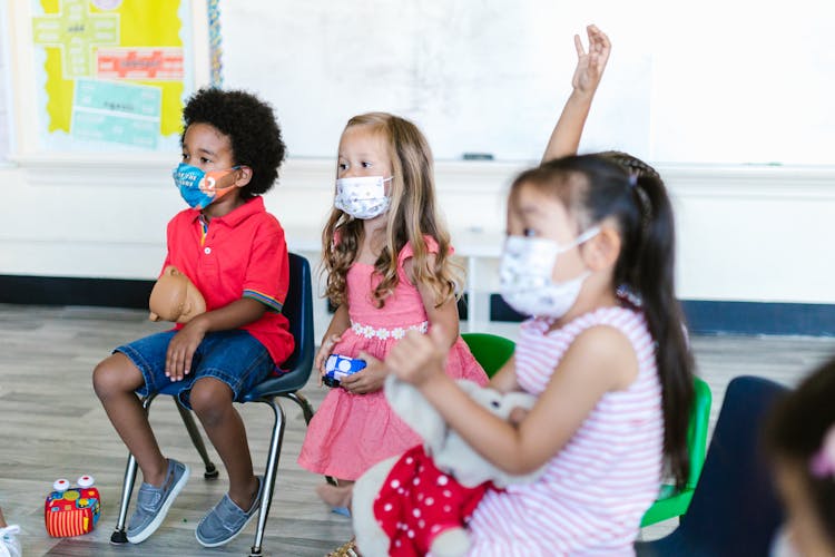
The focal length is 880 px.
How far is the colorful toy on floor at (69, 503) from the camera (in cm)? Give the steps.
Edges: (82, 475), (82, 535)
True size ≈ 15.2 cm
Size in the image = 535 − 475 = 60 px
Distance = focal length × true size ÷ size in the image = 880 × 15.2 ÷ 60 = 222.9 cm
